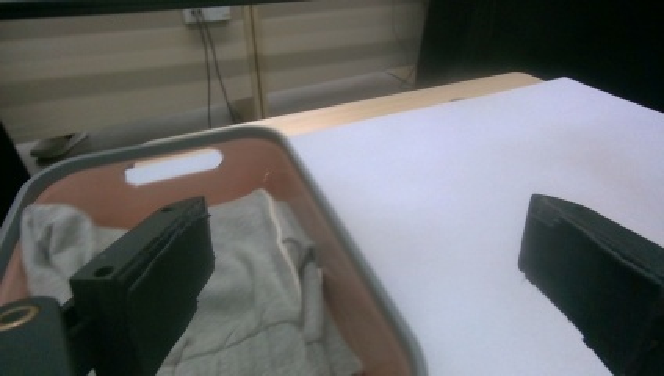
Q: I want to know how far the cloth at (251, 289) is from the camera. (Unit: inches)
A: The depth is 8.8 in.
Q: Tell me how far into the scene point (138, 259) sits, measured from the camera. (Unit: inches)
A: Roughly 2.6 in from the viewpoint.
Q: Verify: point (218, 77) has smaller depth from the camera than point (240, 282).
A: No.
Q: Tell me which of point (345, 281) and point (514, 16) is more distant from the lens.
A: The more distant is point (514, 16).
